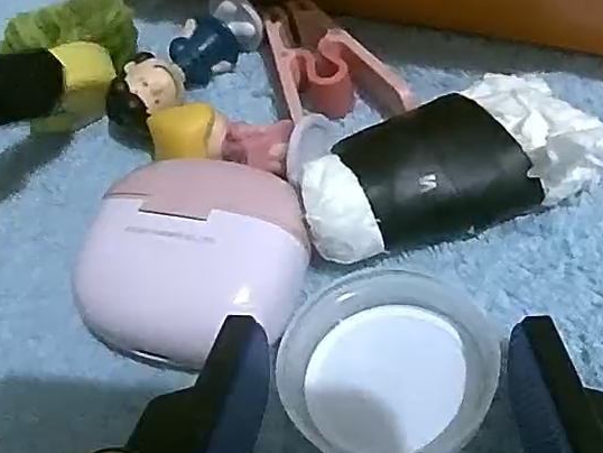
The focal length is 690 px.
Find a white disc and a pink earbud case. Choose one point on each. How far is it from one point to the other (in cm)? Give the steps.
White disc: at (387, 387), depth ≈ 12.7 cm
Pink earbud case: at (188, 264), depth ≈ 12.9 cm
Difference across the image ≈ 4.5 cm
Depth difference = 12.9 - 12.7 = 0.2 cm
Total distance = √(difference across the image² + depth difference²) = √(4.5² + 0.2²) = 4.5 cm
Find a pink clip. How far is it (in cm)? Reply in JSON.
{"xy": [323, 73], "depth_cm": 18.3}
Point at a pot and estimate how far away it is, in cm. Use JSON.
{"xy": [82, 79], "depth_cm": 17.5}
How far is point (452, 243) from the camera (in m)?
0.151
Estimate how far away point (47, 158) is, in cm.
18.8
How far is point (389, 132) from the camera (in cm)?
15.1
